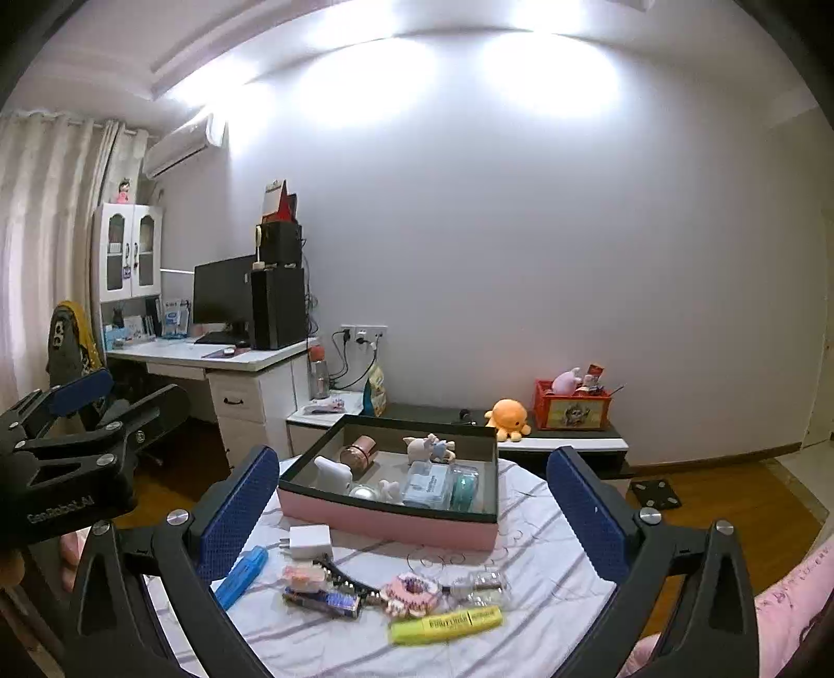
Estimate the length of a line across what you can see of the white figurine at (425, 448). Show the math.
Real span ≈ 7.7 cm
Opposite edges: (406, 449), (454, 447)
Span in the image = √((454 − 406)² + (449 − 447)²) = 48 px
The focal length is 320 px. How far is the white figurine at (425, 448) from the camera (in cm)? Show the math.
Distance = focal length × real span ÷ span in the image = 320 × 7.7 ÷ 48 = 51.3 cm
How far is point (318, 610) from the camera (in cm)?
23.3
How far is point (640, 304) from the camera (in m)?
1.25
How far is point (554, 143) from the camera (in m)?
1.17
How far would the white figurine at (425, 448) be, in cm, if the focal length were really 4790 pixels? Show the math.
Distance = focal length × real span ÷ span in the image = 4790 × 7.7 ÷ 48 = 768.4 cm
